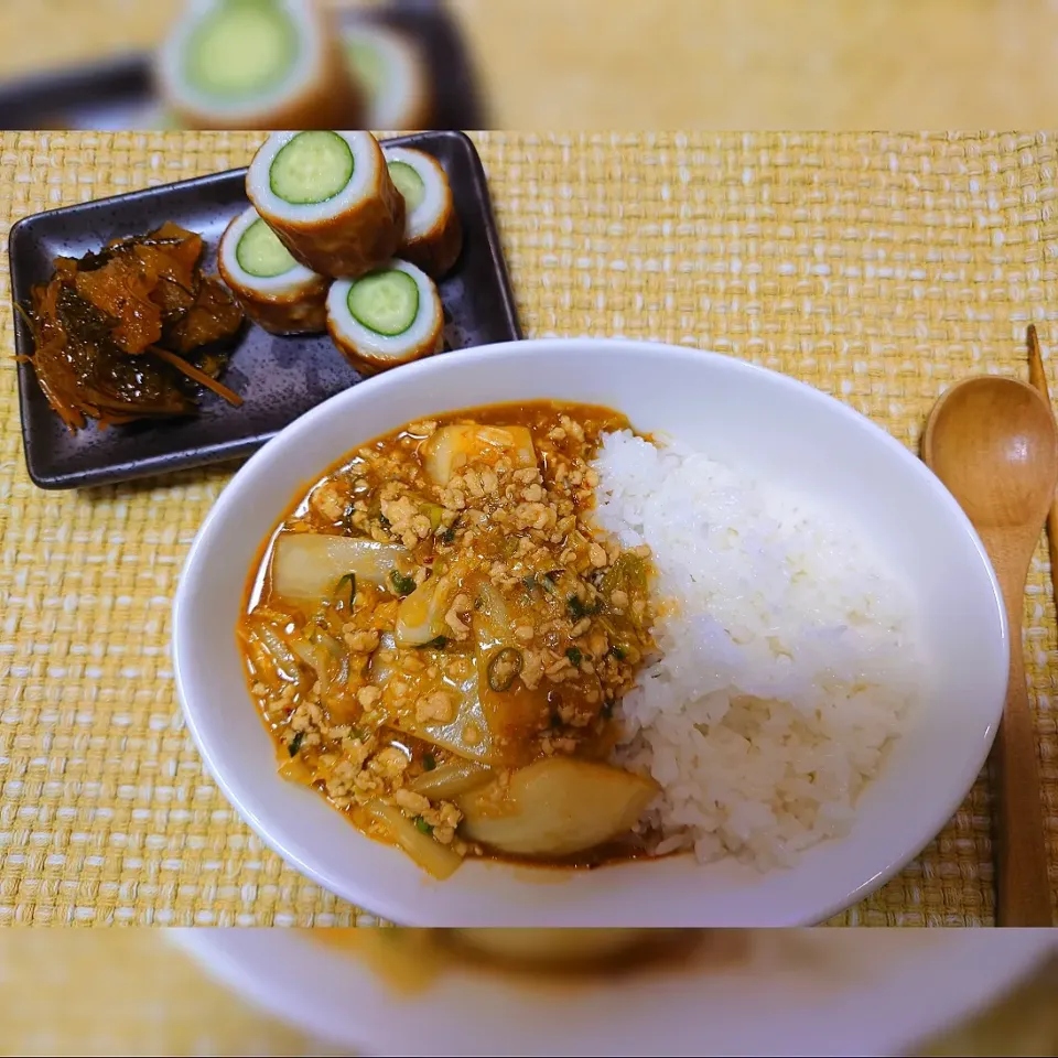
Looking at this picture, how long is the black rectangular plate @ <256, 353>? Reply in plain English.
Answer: Approximately 15.0 centimetres.
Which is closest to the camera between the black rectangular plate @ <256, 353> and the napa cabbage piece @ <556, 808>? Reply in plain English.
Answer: the napa cabbage piece
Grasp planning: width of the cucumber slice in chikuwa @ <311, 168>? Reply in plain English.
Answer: About 2.0 centimetres across.
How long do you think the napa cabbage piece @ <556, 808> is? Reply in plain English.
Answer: around 5.1 centimetres
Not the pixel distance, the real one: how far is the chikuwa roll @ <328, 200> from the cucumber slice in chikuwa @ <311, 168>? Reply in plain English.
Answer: Approximately 1.1 centimetres.
